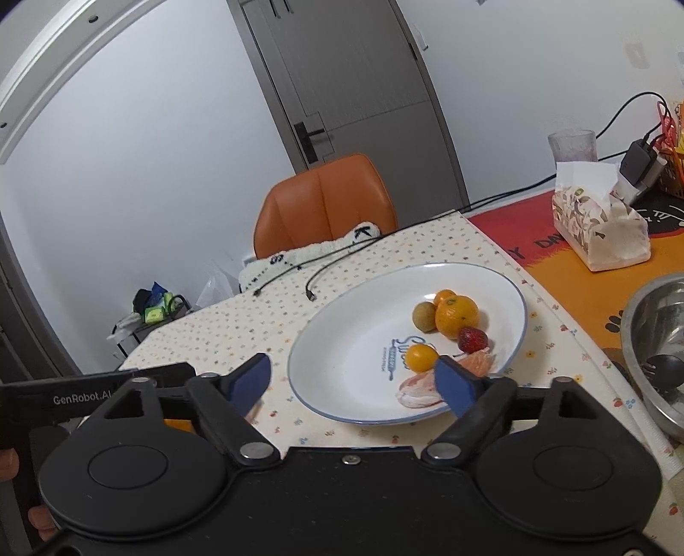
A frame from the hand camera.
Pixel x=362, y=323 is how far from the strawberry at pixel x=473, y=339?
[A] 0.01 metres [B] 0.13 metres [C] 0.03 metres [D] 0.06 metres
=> [B] 0.13 metres
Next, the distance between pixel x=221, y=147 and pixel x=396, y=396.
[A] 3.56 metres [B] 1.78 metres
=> [B] 1.78 metres
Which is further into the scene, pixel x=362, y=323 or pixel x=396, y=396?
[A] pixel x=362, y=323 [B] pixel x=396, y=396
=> [A] pixel x=362, y=323
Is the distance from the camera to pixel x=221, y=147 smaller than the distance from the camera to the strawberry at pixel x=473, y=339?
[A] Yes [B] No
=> [B] No
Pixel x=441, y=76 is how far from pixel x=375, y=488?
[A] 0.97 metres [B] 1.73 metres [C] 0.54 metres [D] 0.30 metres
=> [B] 1.73 metres
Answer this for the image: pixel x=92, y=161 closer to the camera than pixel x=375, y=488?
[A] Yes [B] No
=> [B] No
